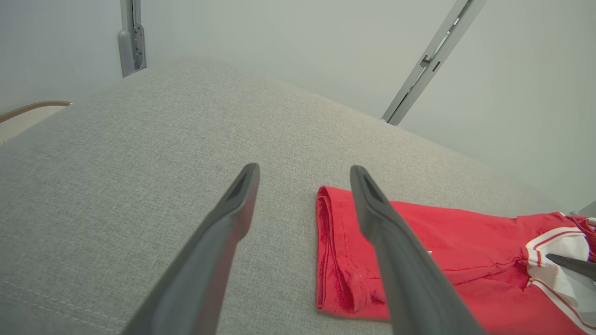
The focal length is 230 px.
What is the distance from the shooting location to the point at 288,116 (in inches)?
14.95

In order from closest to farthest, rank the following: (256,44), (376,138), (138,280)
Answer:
(138,280) < (376,138) < (256,44)

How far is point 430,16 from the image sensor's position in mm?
674

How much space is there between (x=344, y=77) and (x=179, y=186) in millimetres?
736

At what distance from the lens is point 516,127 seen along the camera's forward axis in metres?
0.82

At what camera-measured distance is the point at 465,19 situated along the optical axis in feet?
2.17

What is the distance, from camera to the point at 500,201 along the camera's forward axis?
41.2 cm

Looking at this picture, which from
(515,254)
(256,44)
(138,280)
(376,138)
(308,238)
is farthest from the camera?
(256,44)

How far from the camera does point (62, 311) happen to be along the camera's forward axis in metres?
0.14

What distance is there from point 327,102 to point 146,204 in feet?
1.29

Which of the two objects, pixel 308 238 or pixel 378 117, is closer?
pixel 308 238

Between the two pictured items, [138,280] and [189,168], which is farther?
[189,168]

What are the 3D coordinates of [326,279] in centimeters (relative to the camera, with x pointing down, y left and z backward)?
(11.0, -2.6, -20.5)

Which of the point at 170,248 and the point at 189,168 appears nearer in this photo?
the point at 170,248

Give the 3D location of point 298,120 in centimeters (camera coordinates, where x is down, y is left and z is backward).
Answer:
(-6.7, 0.0, -38.2)

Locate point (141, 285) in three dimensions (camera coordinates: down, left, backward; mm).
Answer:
(97, 121, -168)

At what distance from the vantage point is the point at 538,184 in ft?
3.07

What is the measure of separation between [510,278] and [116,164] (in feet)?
1.61

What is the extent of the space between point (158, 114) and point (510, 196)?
2.145 feet

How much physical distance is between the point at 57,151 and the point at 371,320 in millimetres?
348

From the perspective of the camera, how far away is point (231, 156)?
274 mm

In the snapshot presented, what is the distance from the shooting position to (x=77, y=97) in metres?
0.61

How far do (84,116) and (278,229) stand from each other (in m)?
0.27
